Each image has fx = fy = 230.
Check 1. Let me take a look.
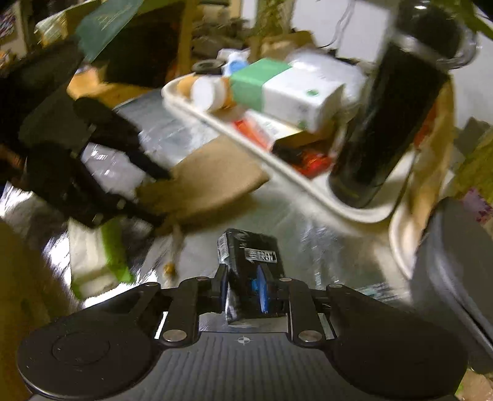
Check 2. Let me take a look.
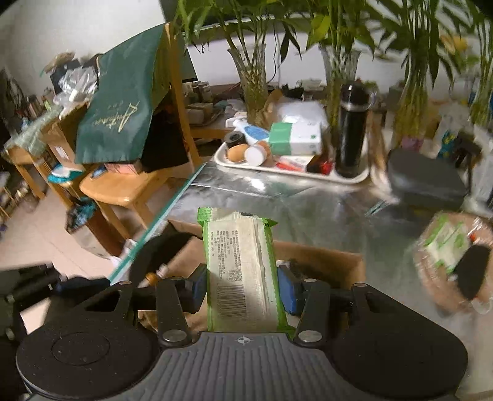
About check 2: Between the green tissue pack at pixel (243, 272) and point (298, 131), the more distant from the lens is point (298, 131).
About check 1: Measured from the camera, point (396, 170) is thirty centimetres away.
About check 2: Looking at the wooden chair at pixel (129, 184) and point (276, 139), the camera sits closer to point (276, 139).
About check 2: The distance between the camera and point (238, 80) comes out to one hundred twelve centimetres.
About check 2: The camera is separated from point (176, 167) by eighty-four centimetres.
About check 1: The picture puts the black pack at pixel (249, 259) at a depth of fourteen centimetres.
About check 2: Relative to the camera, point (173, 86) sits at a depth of seventy-four centimetres.
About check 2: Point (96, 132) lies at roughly seventy-four centimetres from the camera.
